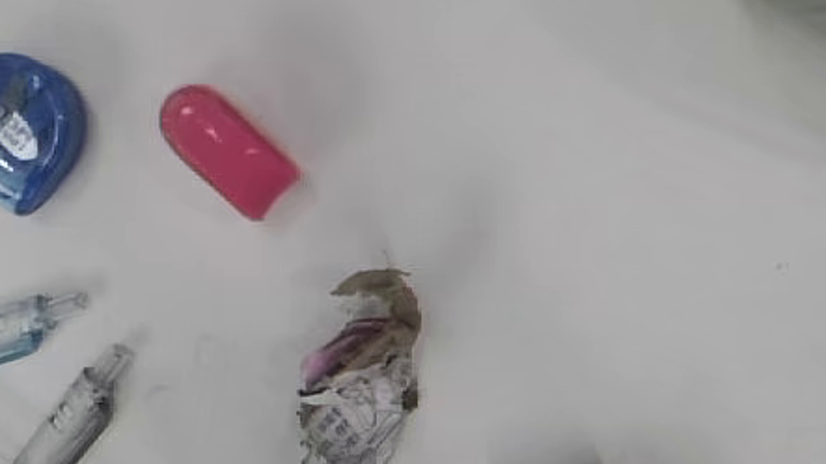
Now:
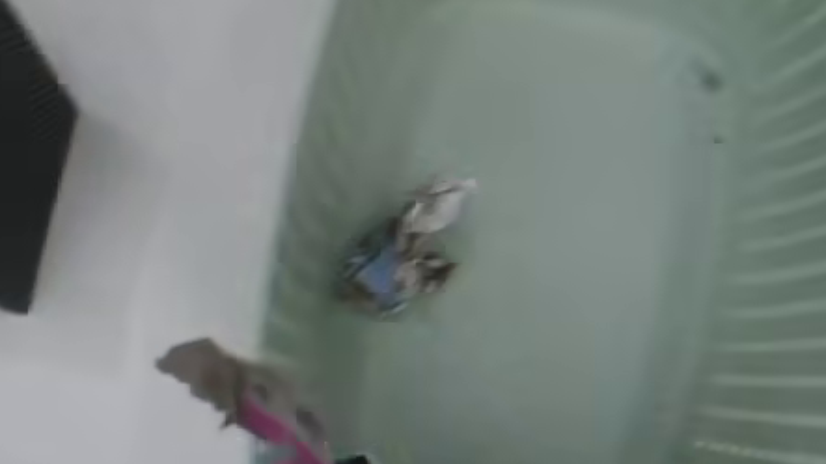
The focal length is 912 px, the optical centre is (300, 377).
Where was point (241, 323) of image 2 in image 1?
out of view
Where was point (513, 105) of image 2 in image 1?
out of view
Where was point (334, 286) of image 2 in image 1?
out of view
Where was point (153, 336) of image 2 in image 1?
out of view
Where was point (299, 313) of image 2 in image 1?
out of view
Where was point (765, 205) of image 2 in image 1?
out of view
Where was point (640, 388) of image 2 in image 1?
out of view
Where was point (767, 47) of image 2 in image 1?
out of view
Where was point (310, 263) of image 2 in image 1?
out of view
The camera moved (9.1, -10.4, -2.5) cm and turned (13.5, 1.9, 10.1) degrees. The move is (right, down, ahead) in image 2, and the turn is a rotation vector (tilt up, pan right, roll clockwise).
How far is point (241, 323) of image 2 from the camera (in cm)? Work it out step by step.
Match in image 1: out of view, so can't triangulate
Depth ~ 30.5 cm
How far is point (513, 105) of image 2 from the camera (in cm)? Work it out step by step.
Match in image 1: out of view, so can't triangulate
Depth ~ 30.8 cm
